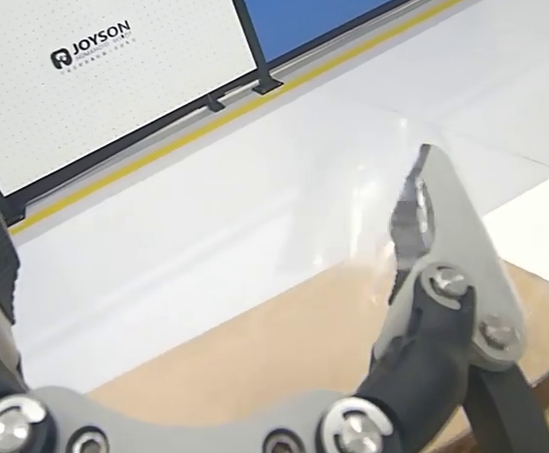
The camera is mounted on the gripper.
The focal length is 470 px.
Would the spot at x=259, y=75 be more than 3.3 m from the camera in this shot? no
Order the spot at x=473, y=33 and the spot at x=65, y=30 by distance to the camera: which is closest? the spot at x=65, y=30
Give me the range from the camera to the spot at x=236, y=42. It's 2.28 m away.
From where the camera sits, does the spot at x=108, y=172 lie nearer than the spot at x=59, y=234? no
